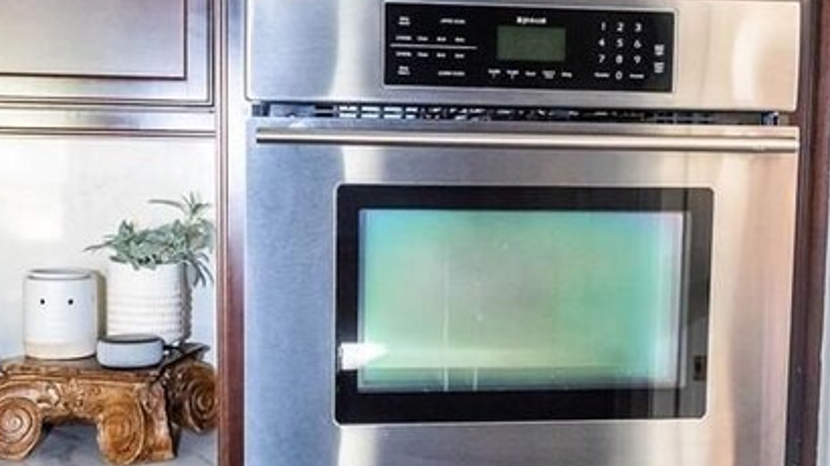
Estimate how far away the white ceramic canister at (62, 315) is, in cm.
205.9
